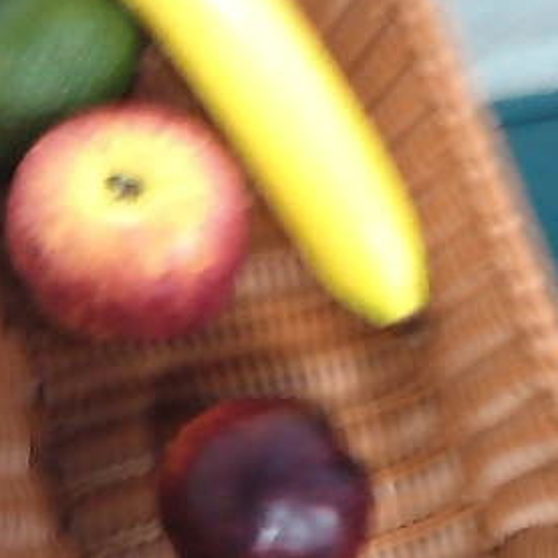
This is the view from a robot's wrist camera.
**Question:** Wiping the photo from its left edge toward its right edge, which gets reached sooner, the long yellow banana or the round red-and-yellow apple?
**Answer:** the round red-and-yellow apple

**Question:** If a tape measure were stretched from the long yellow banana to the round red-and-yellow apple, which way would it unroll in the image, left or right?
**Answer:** left

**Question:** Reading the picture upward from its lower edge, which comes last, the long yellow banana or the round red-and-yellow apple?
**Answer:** the long yellow banana

